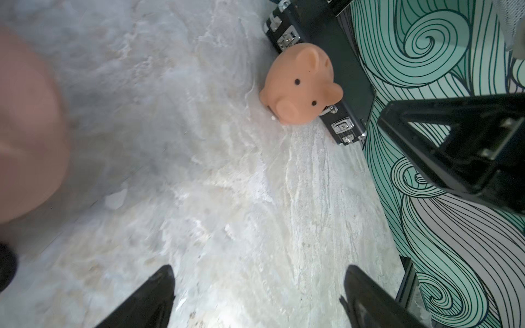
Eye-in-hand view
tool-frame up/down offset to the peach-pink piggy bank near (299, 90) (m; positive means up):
0.062
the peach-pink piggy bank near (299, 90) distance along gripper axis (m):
0.210
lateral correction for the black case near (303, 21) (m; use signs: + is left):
-0.084
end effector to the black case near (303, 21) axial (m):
0.357
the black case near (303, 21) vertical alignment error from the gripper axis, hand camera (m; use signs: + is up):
0.162
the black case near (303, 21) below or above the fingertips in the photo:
above
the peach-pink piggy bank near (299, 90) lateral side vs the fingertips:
right
